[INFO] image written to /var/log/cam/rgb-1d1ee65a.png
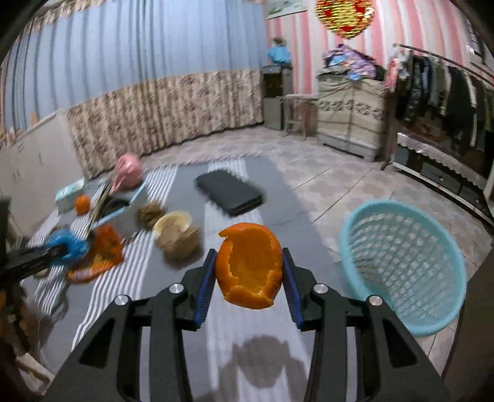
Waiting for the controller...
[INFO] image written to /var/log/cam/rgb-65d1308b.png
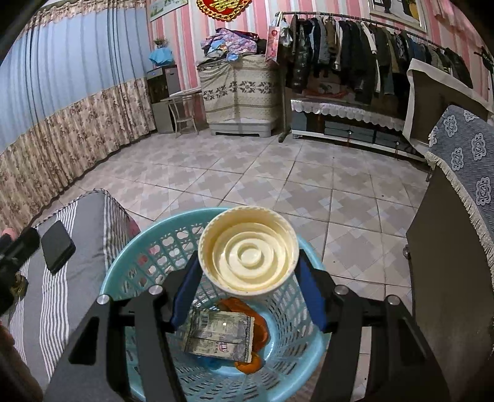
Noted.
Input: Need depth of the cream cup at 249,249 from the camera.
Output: 11.9 centimeters
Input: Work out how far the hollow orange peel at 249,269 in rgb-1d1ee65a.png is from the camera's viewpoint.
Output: 10.1 centimeters
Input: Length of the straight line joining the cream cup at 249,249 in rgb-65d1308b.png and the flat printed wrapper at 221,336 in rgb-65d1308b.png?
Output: 26.2 centimeters
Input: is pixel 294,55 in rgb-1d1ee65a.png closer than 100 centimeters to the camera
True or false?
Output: False
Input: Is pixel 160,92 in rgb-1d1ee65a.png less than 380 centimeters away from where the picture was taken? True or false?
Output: True
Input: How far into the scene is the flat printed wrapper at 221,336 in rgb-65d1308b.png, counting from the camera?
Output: 27.5 centimeters
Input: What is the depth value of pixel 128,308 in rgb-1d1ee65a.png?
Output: 5.8 centimeters
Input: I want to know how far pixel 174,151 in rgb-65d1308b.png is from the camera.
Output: 186.5 centimeters
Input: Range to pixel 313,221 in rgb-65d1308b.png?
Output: 92.2 centimeters
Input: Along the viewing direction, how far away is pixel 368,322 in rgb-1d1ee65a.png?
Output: 5.3 centimeters
